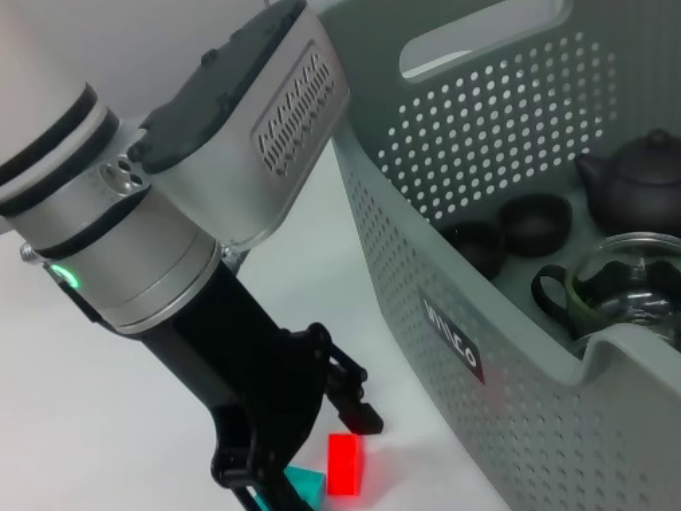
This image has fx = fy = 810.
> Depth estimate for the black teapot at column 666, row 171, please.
Estimated at 48.7 cm.
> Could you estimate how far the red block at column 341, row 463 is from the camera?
Around 41.0 cm.
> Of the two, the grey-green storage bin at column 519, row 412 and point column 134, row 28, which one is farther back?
Point column 134, row 28 is more distant.
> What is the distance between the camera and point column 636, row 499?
The camera is 25.2 cm from point column 636, row 499.
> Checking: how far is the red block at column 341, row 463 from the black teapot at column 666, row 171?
Straight line: 26.0 cm.
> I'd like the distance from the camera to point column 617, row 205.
Close to 49.5 cm.
